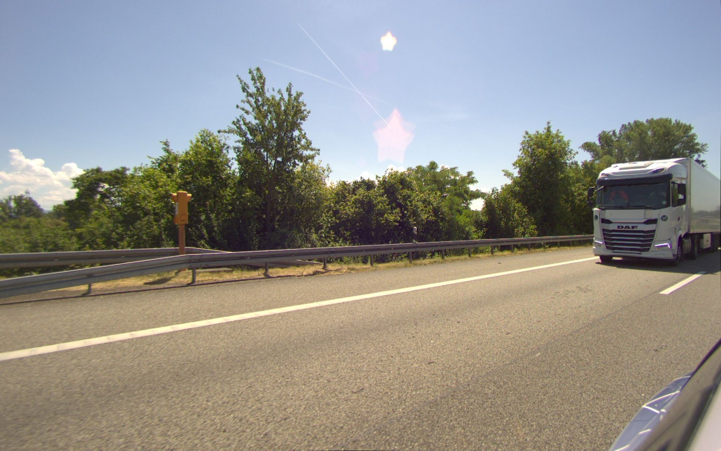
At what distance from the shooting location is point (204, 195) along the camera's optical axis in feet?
44.1

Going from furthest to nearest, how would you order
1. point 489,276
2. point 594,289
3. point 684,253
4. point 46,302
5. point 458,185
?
point 458,185 > point 684,253 > point 489,276 > point 594,289 > point 46,302

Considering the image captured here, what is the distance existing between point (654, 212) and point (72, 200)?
65.6ft

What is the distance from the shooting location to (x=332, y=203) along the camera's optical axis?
17.6 metres

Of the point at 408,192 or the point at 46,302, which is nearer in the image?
the point at 46,302

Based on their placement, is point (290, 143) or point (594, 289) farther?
point (290, 143)

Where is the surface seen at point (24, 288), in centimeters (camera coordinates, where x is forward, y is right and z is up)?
(677, -602, -117)

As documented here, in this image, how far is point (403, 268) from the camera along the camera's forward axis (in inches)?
466

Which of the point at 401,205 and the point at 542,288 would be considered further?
the point at 401,205

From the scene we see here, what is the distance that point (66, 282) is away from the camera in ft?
23.5

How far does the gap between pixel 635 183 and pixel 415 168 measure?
1266cm

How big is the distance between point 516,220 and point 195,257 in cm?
2264

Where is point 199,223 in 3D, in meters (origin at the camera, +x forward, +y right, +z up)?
(12.73, -5.35, -0.07)

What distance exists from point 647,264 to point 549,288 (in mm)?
7715

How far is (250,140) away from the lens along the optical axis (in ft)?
46.8

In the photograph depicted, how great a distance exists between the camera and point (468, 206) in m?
23.0

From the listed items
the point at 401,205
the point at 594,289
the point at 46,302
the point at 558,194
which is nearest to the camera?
the point at 46,302

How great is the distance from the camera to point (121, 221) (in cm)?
1161

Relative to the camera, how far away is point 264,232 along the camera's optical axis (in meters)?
15.7

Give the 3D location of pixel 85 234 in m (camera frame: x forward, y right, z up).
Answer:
(11.08, -8.04, -0.38)

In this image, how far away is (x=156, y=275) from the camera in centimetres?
969

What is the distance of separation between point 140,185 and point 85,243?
7.65 feet

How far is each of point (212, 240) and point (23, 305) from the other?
634 cm
